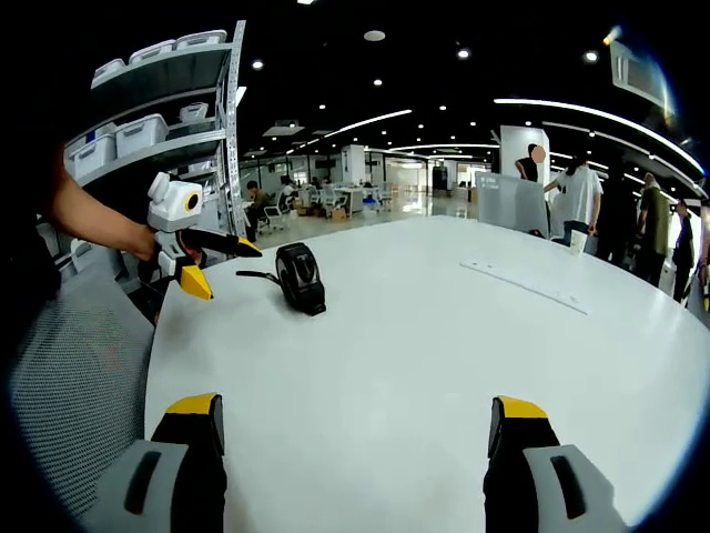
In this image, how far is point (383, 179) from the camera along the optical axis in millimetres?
5051

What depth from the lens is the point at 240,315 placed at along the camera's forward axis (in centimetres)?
31.6

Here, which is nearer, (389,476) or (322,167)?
(389,476)

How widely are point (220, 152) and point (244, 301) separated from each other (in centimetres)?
128.4

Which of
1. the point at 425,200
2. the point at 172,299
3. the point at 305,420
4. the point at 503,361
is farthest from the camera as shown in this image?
the point at 425,200

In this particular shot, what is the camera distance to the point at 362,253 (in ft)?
1.726

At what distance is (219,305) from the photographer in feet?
1.137

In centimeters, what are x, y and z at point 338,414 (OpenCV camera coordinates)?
(-1.6, 10.7, 16.9)

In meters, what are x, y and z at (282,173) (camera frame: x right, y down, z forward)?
(-1.864, -2.699, 5.123)

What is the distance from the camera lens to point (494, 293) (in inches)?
13.01

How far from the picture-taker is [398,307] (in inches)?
12.45

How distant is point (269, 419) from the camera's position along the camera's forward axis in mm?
162

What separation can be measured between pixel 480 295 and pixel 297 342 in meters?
0.273

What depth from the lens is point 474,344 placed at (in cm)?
23.3

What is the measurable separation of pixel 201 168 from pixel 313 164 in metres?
4.017

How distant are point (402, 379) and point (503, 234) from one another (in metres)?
0.700

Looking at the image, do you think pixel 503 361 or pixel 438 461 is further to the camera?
pixel 503 361
